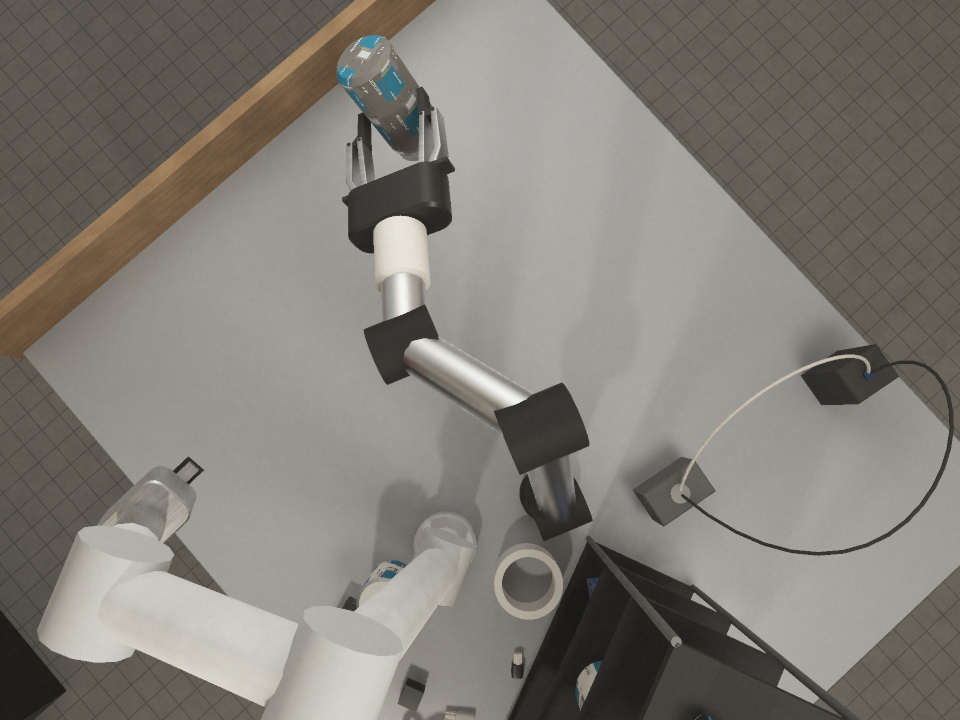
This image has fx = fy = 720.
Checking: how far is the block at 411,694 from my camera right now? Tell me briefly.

Roughly 102.2 centimeters.

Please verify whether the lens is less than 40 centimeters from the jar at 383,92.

No.

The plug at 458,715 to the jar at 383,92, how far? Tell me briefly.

The distance is about 85.2 centimeters.

